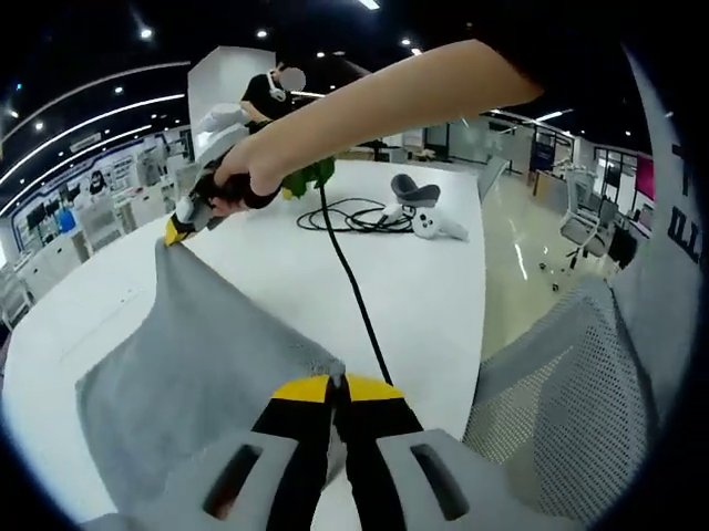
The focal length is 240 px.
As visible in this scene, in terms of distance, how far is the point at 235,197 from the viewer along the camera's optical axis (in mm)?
233

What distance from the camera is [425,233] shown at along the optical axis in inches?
20.12

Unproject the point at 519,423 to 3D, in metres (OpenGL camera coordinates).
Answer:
(0.160, -0.143, -0.138)

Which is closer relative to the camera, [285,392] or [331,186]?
[285,392]

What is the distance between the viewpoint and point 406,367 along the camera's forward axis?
0.806 feet

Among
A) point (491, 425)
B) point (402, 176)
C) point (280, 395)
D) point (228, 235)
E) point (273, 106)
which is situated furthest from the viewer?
point (273, 106)

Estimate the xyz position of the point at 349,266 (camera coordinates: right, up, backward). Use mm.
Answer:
(4, 6, -426)

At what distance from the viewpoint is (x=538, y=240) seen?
7.738 ft

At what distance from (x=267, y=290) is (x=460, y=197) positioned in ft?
2.735

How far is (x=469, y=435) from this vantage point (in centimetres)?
16.9

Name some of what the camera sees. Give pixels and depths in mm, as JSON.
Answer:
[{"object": "white table", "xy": [422, 299], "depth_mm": 345}]

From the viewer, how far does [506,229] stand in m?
2.626

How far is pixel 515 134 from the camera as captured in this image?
14.052 feet

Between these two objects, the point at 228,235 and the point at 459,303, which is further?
the point at 228,235

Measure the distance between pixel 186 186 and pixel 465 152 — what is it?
6311 millimetres

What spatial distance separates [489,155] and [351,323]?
6.762 meters

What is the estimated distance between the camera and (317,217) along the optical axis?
0.636 meters

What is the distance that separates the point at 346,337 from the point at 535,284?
2214 mm
